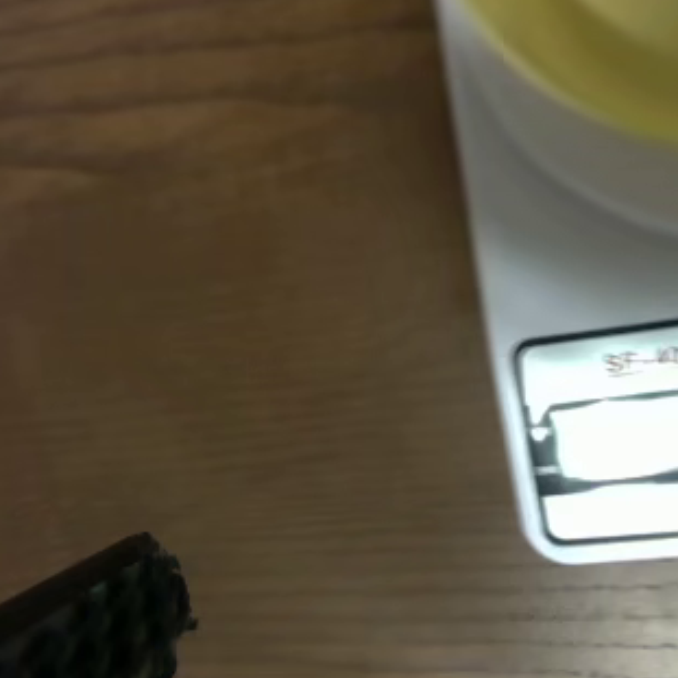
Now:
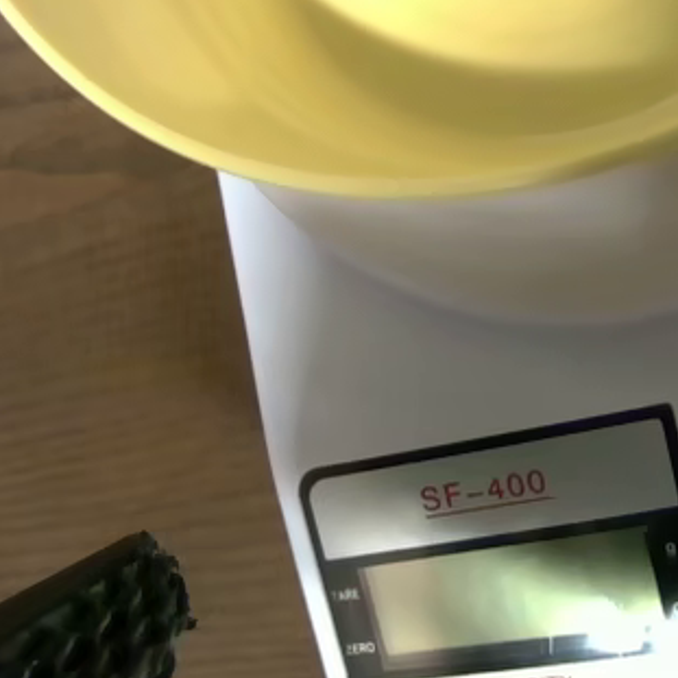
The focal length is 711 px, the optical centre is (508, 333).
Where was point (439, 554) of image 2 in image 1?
[614, 404]
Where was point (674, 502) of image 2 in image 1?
out of view
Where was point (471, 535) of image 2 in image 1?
[641, 390]
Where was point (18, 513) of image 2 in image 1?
[245, 374]
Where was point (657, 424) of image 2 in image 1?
out of view
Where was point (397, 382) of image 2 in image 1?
[594, 279]
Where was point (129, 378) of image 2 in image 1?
[345, 271]
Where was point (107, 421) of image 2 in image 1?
[325, 305]
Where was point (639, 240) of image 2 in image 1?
out of view
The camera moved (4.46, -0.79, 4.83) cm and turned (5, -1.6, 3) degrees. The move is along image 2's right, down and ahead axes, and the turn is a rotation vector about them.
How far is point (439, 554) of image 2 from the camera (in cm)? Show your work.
Same point in image 1: (614, 404)
Lens distortion: small
With the camera's turn undone = (614, 404) rotated by (-5, 1.6, -3) degrees = (641, 462)
Shift in x = 641 - 439 = 202 px
Pixels from centre = 641 - 508 = 133 px
Depth = (focal length × move right - pixels from centre × move ahead) / shift = (711 × 4.46 - 133 × 4.83) / 202 = (3171.06 - 642.39) / 202 = 2528.67 / 202 = 12.5 cm
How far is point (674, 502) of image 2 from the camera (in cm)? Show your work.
Same point in image 1: out of view, so can't triangulate
Estimated depth ≈ 11.6 cm
